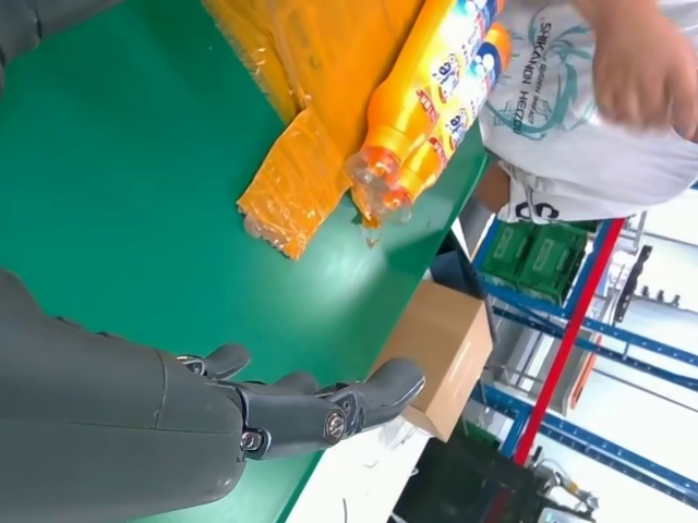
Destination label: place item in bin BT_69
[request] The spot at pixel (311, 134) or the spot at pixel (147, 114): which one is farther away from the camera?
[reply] The spot at pixel (311, 134).
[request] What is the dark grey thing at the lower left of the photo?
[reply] It is a robotic hand with jointed fingers.
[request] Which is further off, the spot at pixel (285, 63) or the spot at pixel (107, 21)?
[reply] The spot at pixel (285, 63).
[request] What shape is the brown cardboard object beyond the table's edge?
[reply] Box-shaped, with flat sides
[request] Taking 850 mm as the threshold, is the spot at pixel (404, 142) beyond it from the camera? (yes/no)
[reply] No.
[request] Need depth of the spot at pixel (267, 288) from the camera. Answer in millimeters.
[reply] Approximately 506 mm.
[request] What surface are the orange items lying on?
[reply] They are lying on a smooth green tabletop.
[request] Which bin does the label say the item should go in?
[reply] Bin BT_69
